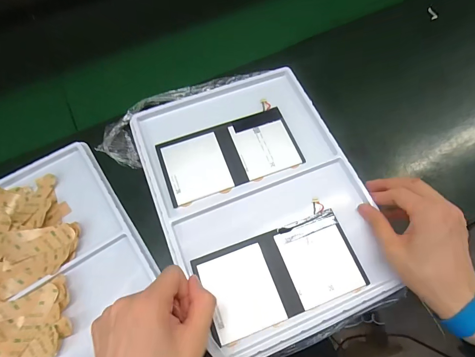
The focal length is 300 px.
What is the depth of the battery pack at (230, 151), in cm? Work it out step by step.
Edges: (165, 177), (292, 135)
Real span ≈ 17.4 cm
Span in pixels = sqrt((292 - 165)^2 + (177 - 135)^2) = 134 px
Distance from the camera = focal length * real span / span in pixels = 300 * 17.4 / 134 = 39.0 cm
